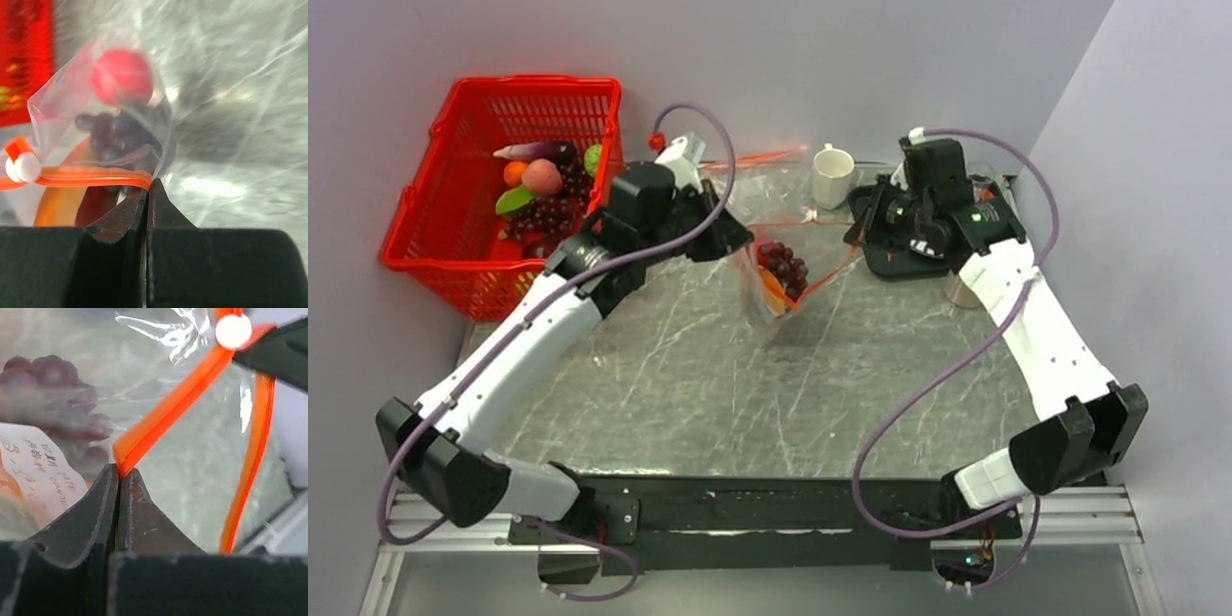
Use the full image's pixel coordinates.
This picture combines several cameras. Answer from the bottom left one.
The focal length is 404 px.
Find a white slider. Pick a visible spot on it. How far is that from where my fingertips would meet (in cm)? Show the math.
Where the fingertips would meet: pixel (124, 475), depth: about 14.9 cm
White slider: pixel (232, 330), depth: about 24.7 cm
Forward = object depth - fingertip depth = 24.7 - 14.9 = 9.8 cm
Right of the fingertips: about 6.3 cm
Down from the fingertips: about -7.8 cm
Distance = sqrt(forward^2 + right^2 + down^2) = sqrt(9.8^2 + 6.3^2 + (-7.8)^2) = 14.0 cm
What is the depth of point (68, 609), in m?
0.052
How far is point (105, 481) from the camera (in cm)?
12.4
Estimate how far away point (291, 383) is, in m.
0.249
